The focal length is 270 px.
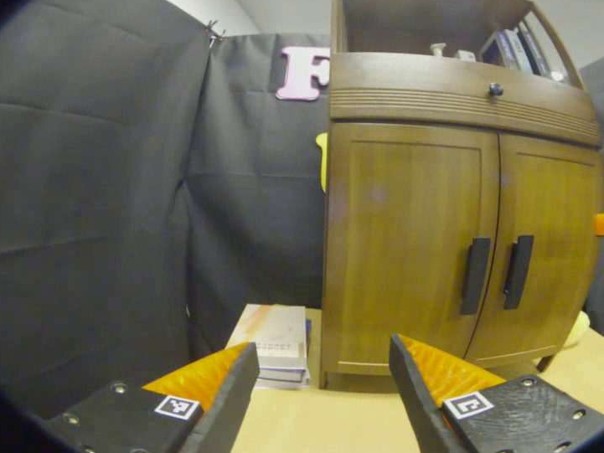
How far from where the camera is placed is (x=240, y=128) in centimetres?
98.8

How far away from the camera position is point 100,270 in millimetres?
573

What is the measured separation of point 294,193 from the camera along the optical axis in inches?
40.51

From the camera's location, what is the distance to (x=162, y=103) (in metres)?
0.745

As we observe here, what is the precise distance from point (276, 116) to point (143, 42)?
2.122ft

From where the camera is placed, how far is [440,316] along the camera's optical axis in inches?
16.01

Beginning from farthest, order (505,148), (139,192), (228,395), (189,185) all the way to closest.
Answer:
(189,185) → (139,192) → (505,148) → (228,395)

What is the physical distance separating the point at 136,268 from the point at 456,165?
34.11 inches

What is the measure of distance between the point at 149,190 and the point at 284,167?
51.6 cm

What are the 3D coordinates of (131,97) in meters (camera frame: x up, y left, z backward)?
(0.438, 0.541, -0.612)

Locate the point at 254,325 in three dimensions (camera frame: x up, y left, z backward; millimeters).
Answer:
(-281, 122, -624)

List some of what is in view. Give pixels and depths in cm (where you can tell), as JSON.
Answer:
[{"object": "small round knob", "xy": [496, 90], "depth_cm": 30.1}, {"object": "table", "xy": [331, 445]}, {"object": "cabinet", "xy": [456, 244], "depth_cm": 38.1}, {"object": "drawer", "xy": [456, 97], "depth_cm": 33.6}]

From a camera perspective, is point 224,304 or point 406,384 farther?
point 224,304

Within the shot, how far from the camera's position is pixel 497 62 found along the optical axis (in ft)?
1.480

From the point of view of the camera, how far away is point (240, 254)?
3.449 ft

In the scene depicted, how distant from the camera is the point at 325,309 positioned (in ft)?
1.500

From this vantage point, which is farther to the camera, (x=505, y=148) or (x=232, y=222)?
(x=232, y=222)

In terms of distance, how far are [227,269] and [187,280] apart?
0.178m
